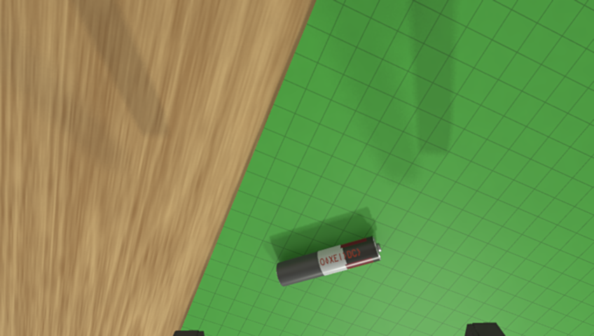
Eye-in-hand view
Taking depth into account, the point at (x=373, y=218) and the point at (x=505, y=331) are 0.096 metres apart.
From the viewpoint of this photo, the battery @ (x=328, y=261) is 0.148 metres away.
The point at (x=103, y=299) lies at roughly 0.177 metres from the camera.
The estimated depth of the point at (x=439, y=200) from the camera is 0.144 metres.
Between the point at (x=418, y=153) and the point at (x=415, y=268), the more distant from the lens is the point at (x=415, y=268).
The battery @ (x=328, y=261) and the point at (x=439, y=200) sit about 0.051 metres from each other.
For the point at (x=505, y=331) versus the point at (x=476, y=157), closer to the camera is the point at (x=476, y=157).
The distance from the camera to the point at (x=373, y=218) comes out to 0.149 metres.
